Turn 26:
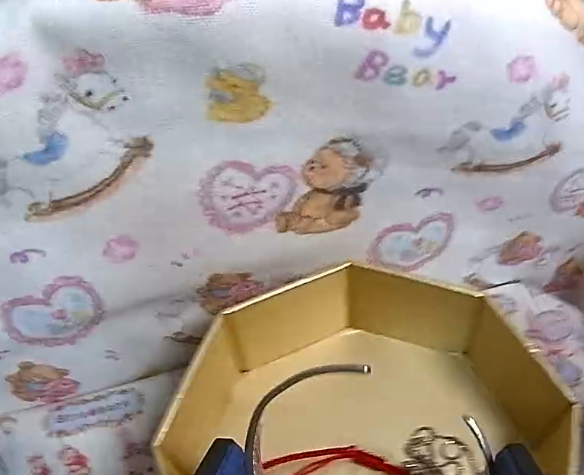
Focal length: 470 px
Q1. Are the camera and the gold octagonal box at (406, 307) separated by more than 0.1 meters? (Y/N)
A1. Y.

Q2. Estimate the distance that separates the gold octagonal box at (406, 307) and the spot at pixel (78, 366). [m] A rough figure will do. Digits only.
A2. 0.13

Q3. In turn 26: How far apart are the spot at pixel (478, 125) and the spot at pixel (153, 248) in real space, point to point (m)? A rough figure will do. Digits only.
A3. 0.10

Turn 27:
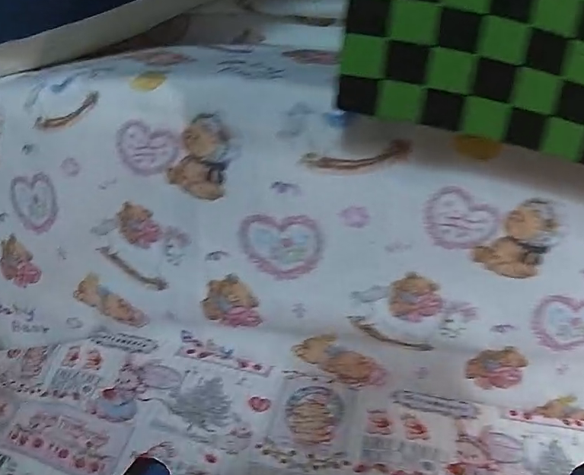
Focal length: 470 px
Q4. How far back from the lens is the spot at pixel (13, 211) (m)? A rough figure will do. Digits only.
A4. 0.22

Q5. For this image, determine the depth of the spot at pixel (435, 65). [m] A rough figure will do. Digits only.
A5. 0.13

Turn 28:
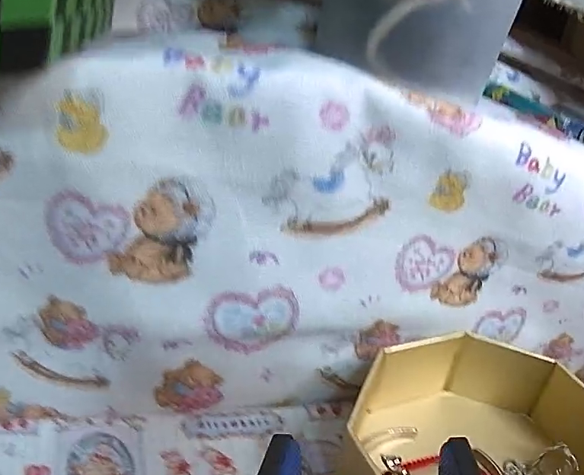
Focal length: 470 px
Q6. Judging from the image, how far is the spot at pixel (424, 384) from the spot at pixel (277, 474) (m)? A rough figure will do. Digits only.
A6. 0.14

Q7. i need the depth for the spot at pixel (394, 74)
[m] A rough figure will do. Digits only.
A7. 0.17

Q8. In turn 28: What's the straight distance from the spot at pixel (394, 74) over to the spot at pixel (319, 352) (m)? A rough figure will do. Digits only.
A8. 0.12

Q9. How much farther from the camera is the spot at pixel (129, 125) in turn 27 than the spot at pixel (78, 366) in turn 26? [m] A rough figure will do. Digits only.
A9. 0.03

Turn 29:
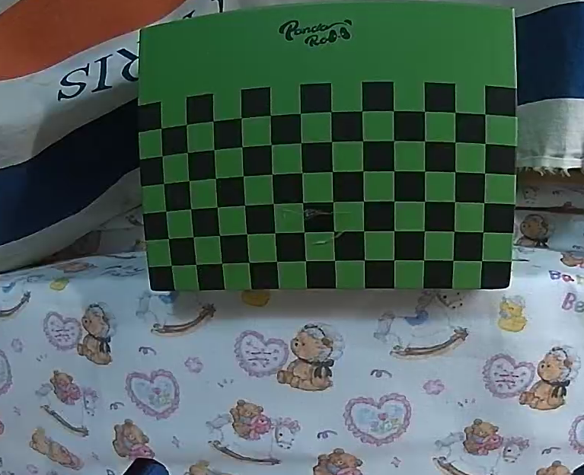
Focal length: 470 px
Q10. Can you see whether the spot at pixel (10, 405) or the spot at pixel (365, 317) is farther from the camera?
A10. spot at pixel (10, 405)

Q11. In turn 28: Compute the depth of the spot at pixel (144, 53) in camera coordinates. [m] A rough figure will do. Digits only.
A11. 0.13

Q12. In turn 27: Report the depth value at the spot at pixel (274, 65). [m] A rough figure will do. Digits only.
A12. 0.19

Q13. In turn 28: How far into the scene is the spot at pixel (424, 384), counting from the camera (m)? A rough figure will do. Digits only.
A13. 0.21

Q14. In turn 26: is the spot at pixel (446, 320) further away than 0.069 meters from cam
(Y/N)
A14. Y.

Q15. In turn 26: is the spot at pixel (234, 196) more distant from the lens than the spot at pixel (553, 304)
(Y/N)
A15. N.

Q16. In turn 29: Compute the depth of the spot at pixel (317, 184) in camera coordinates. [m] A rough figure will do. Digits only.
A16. 0.20

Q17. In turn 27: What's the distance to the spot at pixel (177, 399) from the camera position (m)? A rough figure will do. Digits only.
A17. 0.21

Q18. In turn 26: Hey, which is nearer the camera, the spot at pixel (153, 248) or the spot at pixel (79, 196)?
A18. spot at pixel (79, 196)

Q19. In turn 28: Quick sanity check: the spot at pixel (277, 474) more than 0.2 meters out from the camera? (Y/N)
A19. N.

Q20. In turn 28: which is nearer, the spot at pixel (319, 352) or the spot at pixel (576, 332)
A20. spot at pixel (319, 352)

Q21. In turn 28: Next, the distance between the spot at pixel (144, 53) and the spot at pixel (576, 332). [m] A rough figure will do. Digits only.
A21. 0.26

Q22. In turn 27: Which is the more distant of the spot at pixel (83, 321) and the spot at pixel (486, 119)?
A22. spot at pixel (83, 321)

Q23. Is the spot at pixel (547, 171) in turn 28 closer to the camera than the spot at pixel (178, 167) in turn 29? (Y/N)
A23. Y.

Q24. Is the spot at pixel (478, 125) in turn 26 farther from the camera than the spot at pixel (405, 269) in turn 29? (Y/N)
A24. N.

